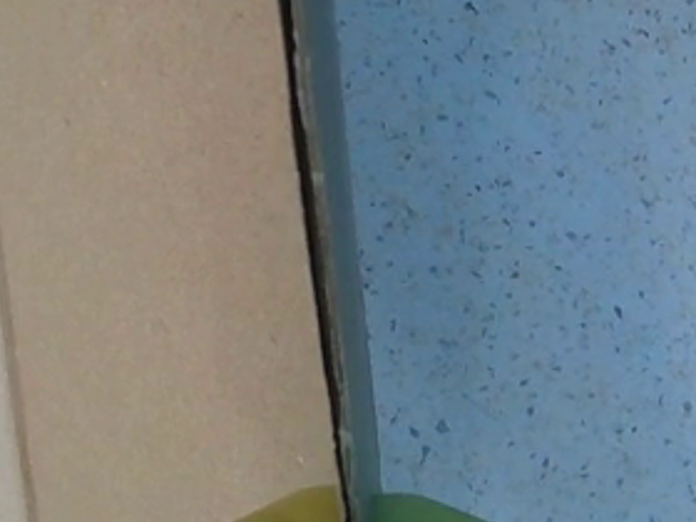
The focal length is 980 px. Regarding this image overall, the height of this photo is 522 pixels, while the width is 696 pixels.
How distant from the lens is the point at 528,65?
31.6cm

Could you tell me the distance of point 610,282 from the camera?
31.9cm

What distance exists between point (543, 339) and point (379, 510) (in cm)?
23.5

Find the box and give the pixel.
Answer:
(314, 70)

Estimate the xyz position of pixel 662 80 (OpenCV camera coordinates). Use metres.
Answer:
(0.107, -0.061, 0.326)

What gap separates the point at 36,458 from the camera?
0.815 ft

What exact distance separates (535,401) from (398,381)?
0.045 meters

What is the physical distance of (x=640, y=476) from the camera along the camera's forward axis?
1.047 feet

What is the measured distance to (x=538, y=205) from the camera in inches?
12.39

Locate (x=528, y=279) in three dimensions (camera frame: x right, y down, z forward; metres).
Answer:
(0.058, 0.006, 0.313)

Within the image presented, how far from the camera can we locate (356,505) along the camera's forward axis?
0.084 metres

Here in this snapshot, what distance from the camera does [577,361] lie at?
12.44 inches

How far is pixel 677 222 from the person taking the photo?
0.325 m
